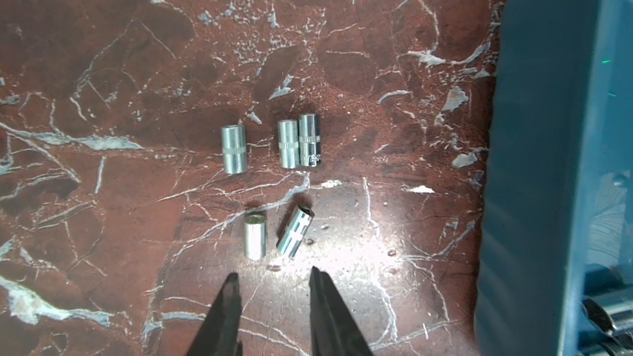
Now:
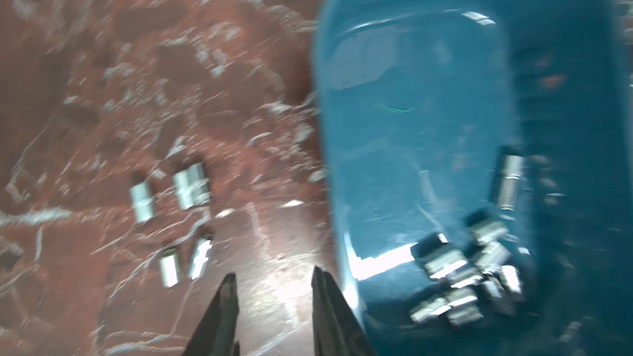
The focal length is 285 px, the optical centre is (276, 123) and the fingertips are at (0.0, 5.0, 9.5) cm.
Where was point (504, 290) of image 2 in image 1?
out of view
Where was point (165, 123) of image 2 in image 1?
[272, 54]
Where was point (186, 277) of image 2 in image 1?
[271, 253]
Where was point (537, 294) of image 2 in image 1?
out of view
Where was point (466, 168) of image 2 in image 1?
out of view
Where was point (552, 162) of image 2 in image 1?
out of view
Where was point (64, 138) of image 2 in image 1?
[144, 51]
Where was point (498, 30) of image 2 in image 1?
out of view
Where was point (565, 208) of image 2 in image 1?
out of view
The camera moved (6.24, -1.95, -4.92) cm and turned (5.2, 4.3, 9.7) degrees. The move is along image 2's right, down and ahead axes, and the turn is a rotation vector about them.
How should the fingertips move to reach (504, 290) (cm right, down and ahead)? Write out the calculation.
Match in image 1: out of view, so can't triangulate
Depth by eye ≈ 20.4 cm
Right of the camera ≈ 16.4 cm
Down from the camera ≈ 11.2 cm
From the fingertips = (right, down, depth) - fingertips = (16.4, 11.2, 20.4) - (0.0, 5.0, 9.5) = (16.4, 6.2, 10.9) cm
Would the fingertips close on that exact spot? no
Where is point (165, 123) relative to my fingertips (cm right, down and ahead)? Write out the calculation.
Match in image 1: (272, 54)
Lens distortion: small
Corrected for the turn = (272, 54) rotated by (-5.2, -4.3, -9.7) degrees = (242, 84)
Disparity in x = 242 - 165 = 77 px
Pixels from centre = 242 - 276 = -34 px
Depth = (focal length · move right - pixels from centre · move ahead) / disparity = (285 · 6.24 - (-34) · (-4.92)) / 77 = (1778.4 - 167.28) / 77 = 1611.12 / 77 = 20.9 cm
Right of the camera = (x - centre x) · depth / focal length = (165 - 276) · 20.9 / 285 = -8.1 cm
Down from the camera = (y - centre y) · depth / focal length = (123 - 123) · 20.9 / 285 = 0.0 cm
From the fingertips = (right, down, depth) - fingertips = (-8.1, 0.0, 20.9) - (0.0, 5.0, 9.5) = (-8.1, -5.0, 11.4) cm
Would the fingertips close on that exact spot? no
